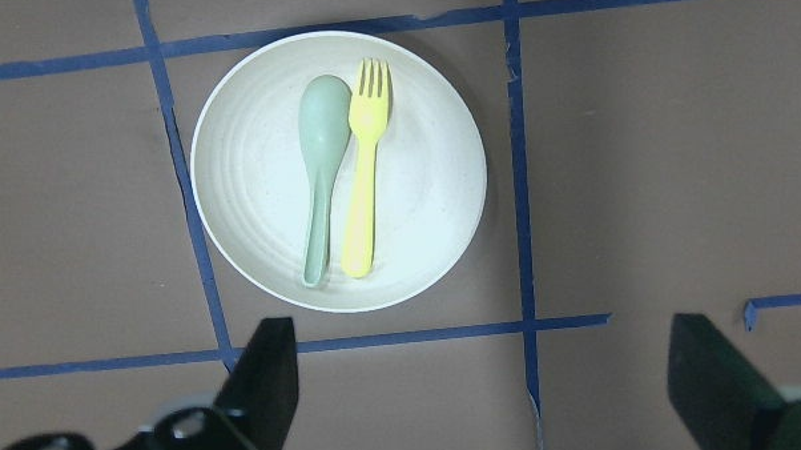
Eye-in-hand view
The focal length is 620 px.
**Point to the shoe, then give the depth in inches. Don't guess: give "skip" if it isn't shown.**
skip

**Give a pixel on the plate, and its distance along the optical axis in inches. Don't guess: give "skip" if it isn't shown.**
(429, 201), 18 in

**Find a fork and give the pixel. Don't guess: give "skip" if it isn't shown.**
(363, 183)

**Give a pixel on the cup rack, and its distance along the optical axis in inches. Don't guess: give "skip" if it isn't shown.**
skip

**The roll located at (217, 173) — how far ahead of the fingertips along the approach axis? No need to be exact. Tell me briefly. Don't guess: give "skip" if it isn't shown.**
skip

